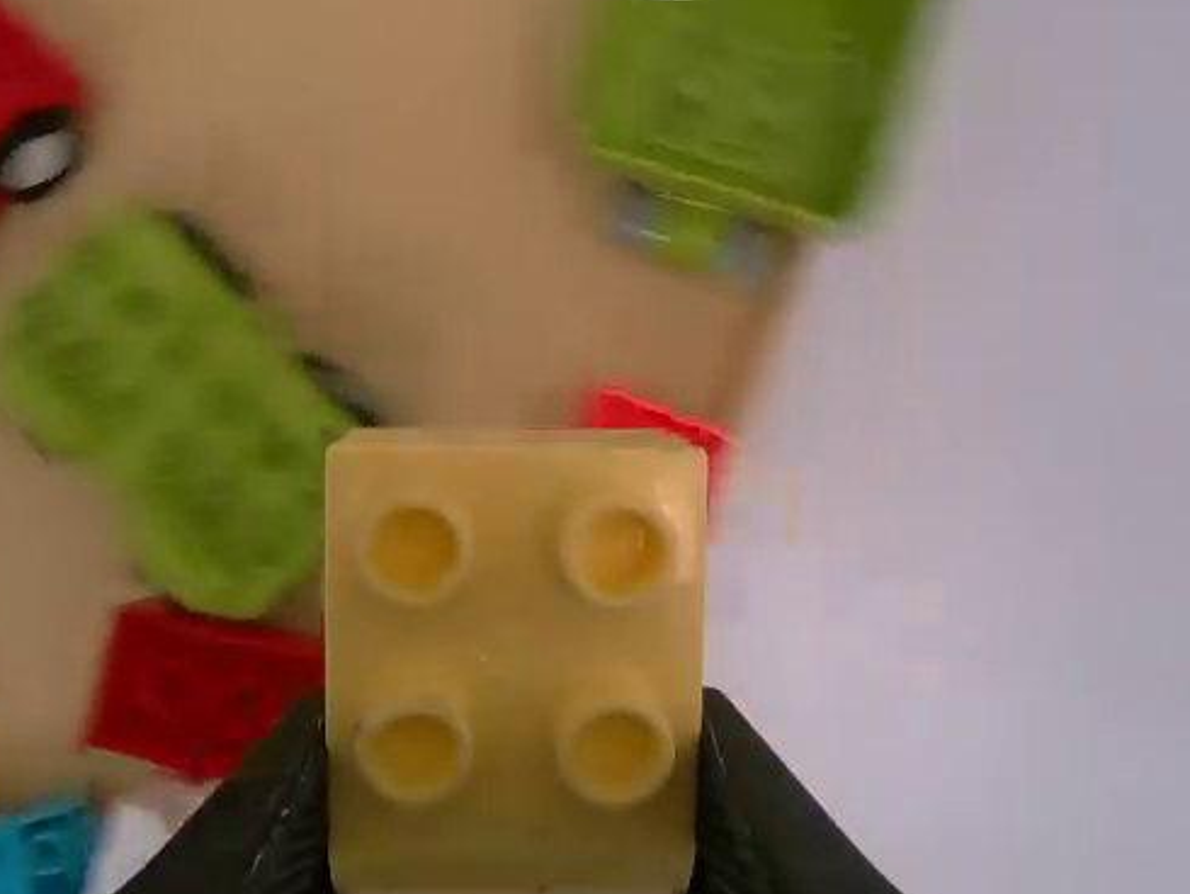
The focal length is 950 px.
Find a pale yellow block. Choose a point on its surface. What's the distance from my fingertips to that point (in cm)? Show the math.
Where the fingertips would meet: at (501, 742), depth ~ 9.5 cm
Pale yellow block: at (516, 572), depth ~ 8.0 cm
Forward = object depth - fingertip depth = 8.0 - 9.5 = -1.5 cm
Right of the fingertips ~ 0.1 cm
Down from the fingertips ~ -2.0 cm
Total distance = sqrt(forward**2 + right**2 + down**2) = sqrt((-1.5)**2 + 0.1**2 + (-2.0)**2) = 2.5 cm
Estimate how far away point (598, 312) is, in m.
0.23
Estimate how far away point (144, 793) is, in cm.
22.9
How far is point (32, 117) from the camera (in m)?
0.23
